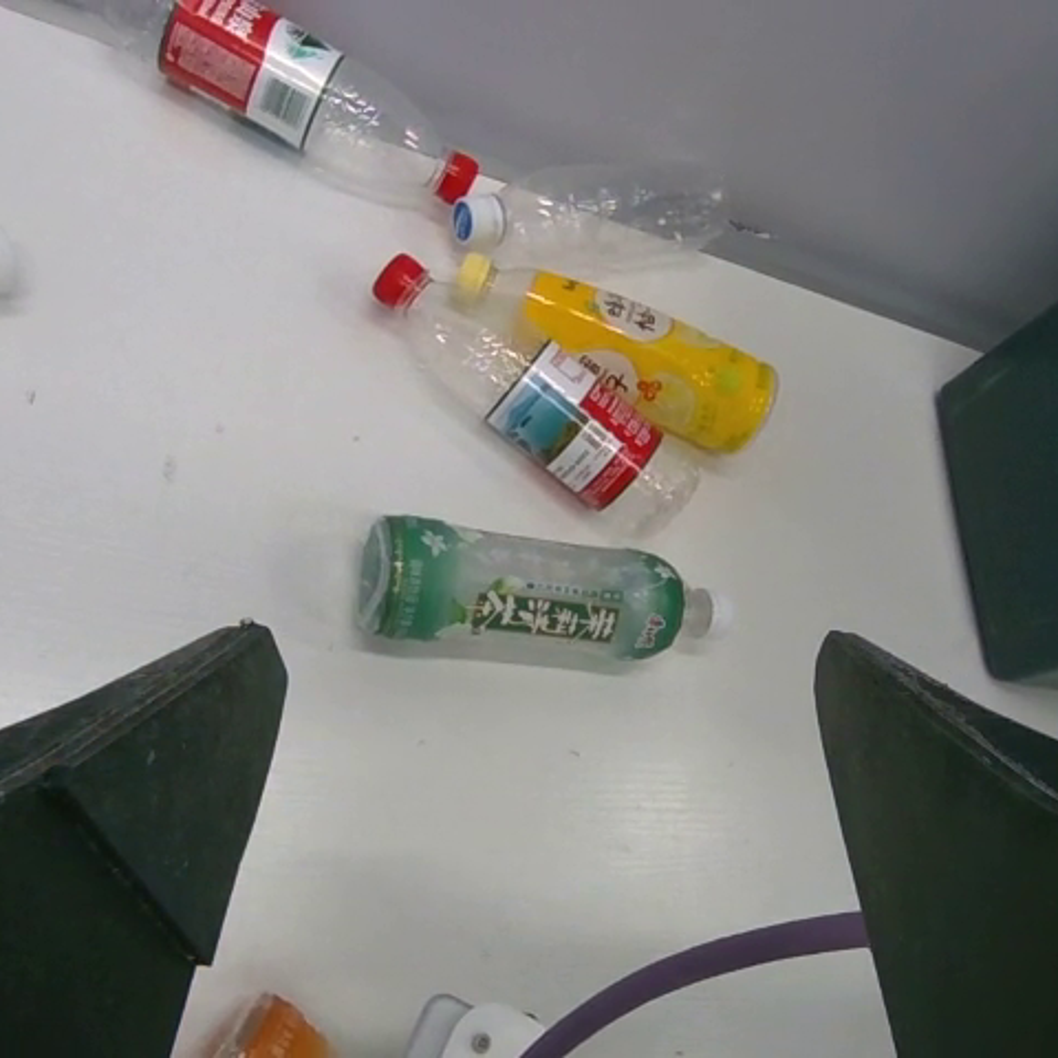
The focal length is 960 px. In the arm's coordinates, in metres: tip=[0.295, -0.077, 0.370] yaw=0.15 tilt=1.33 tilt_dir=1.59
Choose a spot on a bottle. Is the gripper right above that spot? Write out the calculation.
Bottle: at (565, 419)
Spot straight below the gripper: (224, 851)
Error right in the image ≈ 0.149 m
Error up in the image ≈ 0.244 m
Image right, in the arm's axes = (cos(yaw), sin(yaw)) = (cos(0.15), sin(0.15)) = (0.989, 0.149)
Image up, in the arm's axes = (-sin(yaw), cos(yaw)) = (-0.149, 0.989)
Move = error right × image right + error up × image up = 0.149 × (0.989, 0.149) + 0.244 × (-0.149, 0.989) = (0.111, 0.264) m
New position = tip + move = (0.295, -0.077) + (0.111, 0.264) = (0.406, 0.187) m
Distance to move = √(0.111² + 0.264²) = 0.286 m
Lined up (within 0.02 m)? 0.286 ≥ 0.02, so no
